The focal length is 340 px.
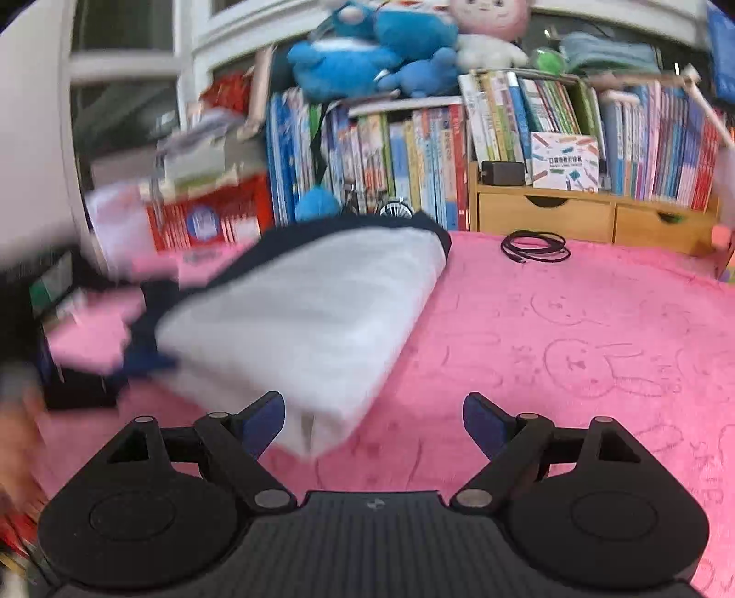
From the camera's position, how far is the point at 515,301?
0.337 m

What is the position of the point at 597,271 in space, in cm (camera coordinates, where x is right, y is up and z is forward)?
(29.3, 6.1, 38.6)

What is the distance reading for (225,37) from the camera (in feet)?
2.062

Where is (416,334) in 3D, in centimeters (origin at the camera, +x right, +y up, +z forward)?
(3.6, -1.4, 29.7)

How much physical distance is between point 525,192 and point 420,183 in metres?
0.184

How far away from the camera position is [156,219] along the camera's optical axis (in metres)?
0.671

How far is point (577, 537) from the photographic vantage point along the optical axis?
0.041 m

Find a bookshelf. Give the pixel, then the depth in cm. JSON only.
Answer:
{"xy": [460, 152], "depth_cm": 50.5}

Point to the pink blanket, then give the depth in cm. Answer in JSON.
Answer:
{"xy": [574, 331], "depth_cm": 27.4}

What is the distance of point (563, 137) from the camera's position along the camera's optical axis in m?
0.428

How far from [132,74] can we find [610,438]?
1.009 metres

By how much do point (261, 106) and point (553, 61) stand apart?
53.9 cm

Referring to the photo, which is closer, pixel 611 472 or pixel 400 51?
pixel 611 472

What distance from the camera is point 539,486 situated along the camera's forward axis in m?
0.056

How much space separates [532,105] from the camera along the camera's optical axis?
1.535 ft

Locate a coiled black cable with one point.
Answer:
(535, 246)

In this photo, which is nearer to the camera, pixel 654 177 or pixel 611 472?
pixel 611 472

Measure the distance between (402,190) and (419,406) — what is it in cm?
46.3

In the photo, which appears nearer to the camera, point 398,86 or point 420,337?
point 420,337

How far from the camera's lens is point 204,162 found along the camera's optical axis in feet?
1.754
